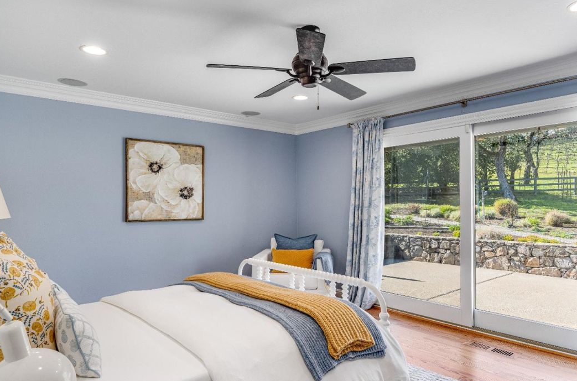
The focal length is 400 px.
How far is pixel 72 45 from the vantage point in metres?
2.89

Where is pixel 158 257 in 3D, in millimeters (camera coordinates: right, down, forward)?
(-1428, 737, 4492)

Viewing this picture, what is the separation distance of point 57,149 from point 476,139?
4.03 m

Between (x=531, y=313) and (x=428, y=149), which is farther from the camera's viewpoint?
(x=428, y=149)

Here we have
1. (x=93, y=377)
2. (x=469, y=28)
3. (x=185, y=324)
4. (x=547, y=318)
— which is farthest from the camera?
(x=547, y=318)

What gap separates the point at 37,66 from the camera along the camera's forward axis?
3.32 m

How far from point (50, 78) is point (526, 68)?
4.11m

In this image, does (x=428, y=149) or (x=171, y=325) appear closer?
(x=171, y=325)

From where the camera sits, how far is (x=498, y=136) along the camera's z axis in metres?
3.74

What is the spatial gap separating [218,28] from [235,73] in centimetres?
86

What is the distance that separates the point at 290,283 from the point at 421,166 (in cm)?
216

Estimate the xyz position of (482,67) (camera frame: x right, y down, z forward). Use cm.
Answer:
(161, -102, 328)

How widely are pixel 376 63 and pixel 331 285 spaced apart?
147 centimetres

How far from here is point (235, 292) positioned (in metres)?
2.62

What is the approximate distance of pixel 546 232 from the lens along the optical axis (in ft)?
11.1

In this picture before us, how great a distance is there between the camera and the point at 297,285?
440cm

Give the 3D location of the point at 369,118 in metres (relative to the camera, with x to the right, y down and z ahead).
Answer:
(0.95, -0.84, 4.69)

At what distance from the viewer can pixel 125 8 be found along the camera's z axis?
92.3 inches

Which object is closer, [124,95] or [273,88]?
[273,88]

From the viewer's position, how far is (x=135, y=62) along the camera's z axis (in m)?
3.23

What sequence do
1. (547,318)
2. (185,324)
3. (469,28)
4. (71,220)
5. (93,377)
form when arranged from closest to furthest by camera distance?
(93,377) < (185,324) < (469,28) < (547,318) < (71,220)

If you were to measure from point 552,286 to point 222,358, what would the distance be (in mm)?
3005

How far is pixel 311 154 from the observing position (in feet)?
18.2
